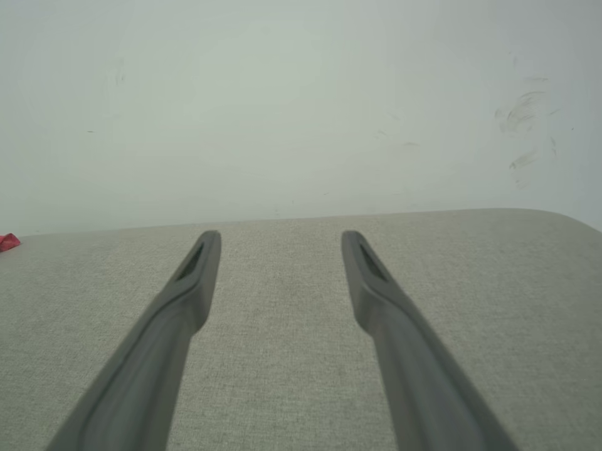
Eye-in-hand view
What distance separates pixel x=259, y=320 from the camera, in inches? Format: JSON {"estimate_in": 11.2}
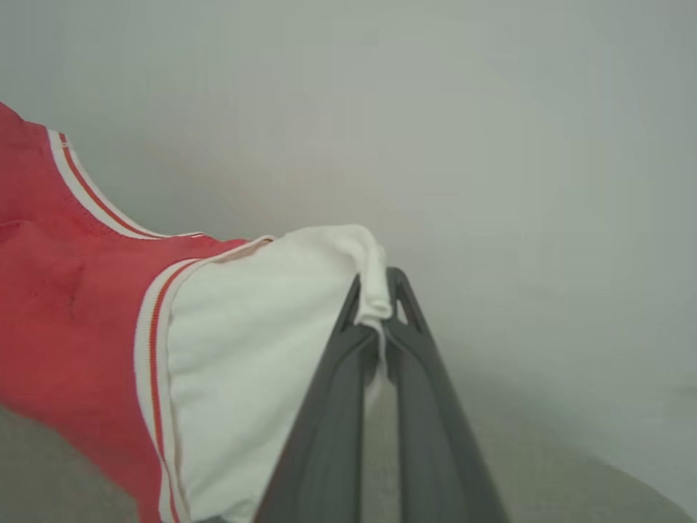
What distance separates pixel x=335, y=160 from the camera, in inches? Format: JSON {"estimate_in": 15.1}
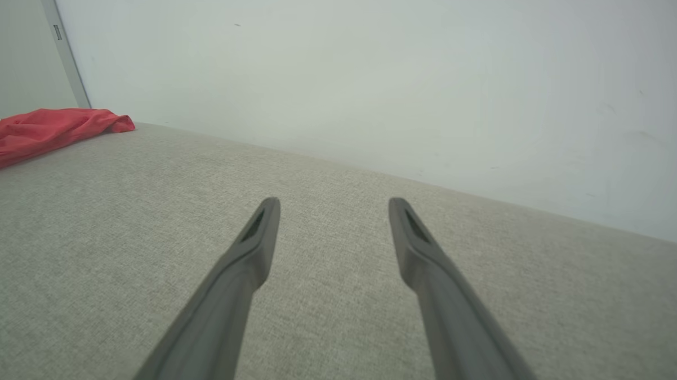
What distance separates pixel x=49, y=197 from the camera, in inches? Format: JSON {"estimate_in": 9.6}
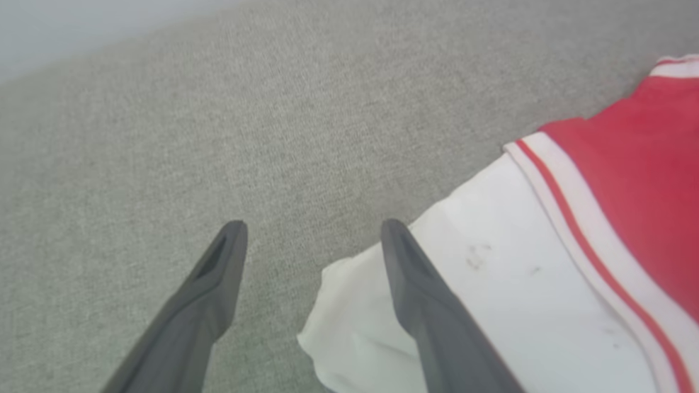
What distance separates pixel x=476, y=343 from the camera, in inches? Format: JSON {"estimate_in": 2.6}
